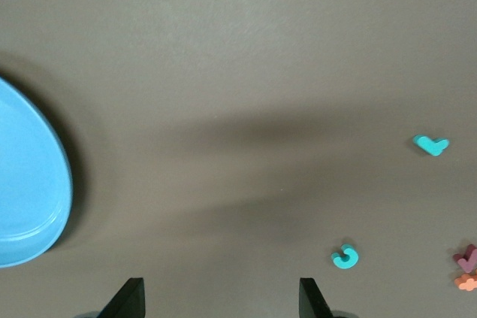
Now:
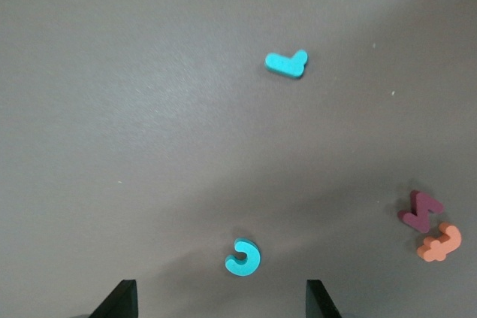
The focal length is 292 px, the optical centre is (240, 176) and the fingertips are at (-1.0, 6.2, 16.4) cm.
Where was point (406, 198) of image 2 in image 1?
[464, 247]
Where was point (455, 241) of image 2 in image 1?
out of view
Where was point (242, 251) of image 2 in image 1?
[346, 253]
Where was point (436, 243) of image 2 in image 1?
[470, 280]
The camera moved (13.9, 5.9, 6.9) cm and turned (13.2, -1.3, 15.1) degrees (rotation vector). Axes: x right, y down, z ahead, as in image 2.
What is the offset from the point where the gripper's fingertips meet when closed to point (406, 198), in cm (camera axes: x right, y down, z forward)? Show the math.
In image 1: (464, 247)
Lens distortion: small
With the camera's turn undone = (464, 247) rotated by (-13.2, 1.3, -15.1) degrees = (510, 255)
Parallax in x = 510 - 406 = 104 px
Pixels from centre = 510 - 240 = 270 px
Depth = (focal length * move right - pixels from centre * move ahead) / parallax = (292 * 13.9 - 270 * 6.9) / 104 = (4058.8 - 1863) / 104 = 2195.8 / 104 = 21.1 cm
Right of the camera = (x - centre x) * depth / focal length = (406 - 240) * 21.1 / 292 = 12.0 cm
Down from the camera = (y - centre y) * depth / focal length = (198 - 176) * 21.1 / 292 = 1.6 cm
From the fingertips = (right, down, depth) - fingertips = (12.0, 1.6, 21.1) - (-1.0, 6.2, 16.4) = (13.0, -4.6, 4.7) cm
If I closed now, would that point be between the fingertips? no
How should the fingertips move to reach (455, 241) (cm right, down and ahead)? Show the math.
In image 1: out of view, so can't triangulate
Depth: about 20.2 cm
Right of the camera: about 15.1 cm
Down from the camera: about 4.6 cm
From the fingertips = (right, down, depth) - fingertips = (15.1, 4.6, 20.2) - (-1.0, 6.2, 16.4) = (16.1, -1.6, 3.8) cm
If I closed now, would that point be between the fingertips? no
